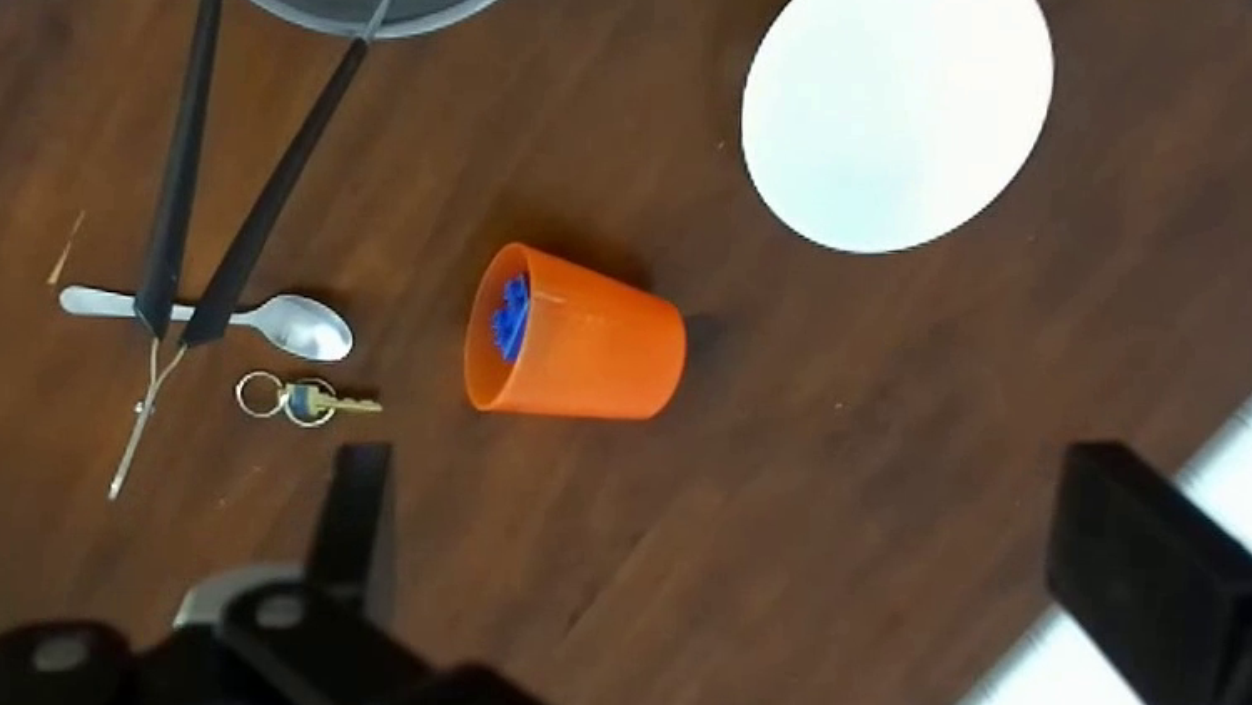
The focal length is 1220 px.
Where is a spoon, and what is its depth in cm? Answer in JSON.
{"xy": [299, 326], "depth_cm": 56.8}
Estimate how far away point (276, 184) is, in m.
0.420
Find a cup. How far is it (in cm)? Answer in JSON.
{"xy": [601, 338], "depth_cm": 52.9}
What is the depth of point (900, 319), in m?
0.615
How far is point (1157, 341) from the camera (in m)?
0.639
